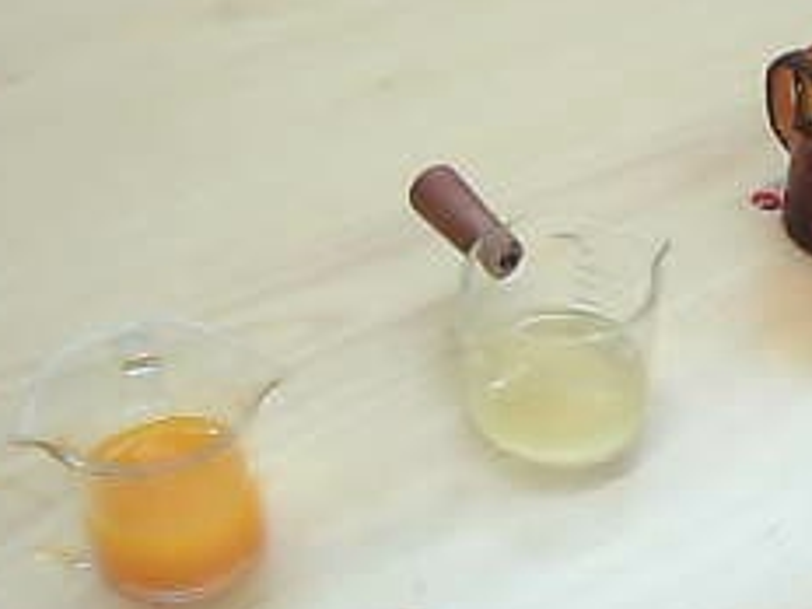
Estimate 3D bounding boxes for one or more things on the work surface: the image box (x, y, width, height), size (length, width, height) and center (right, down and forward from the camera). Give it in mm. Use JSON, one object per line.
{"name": "glass cup with orange liquid", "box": [18, 318, 258, 284], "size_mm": [63, 61, 53], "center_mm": [-65, 47, 462]}
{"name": "clear glass container", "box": [455, 220, 213, 249], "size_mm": [67, 62, 44], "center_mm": [48, 13, 500]}

